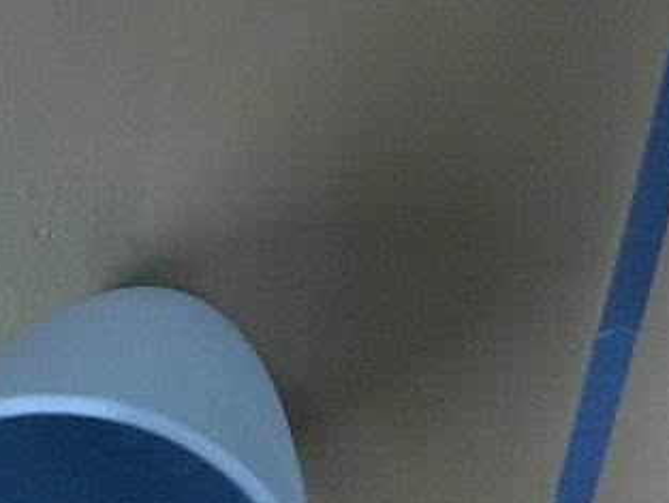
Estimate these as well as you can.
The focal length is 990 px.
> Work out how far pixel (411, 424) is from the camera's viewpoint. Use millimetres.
Approx. 255 millimetres
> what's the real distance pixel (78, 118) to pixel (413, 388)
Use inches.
Approx. 4.2 inches
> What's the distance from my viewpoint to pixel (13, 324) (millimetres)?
Approx. 243 millimetres
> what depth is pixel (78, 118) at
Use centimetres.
Approx. 23.2 centimetres
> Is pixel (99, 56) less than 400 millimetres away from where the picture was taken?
Yes
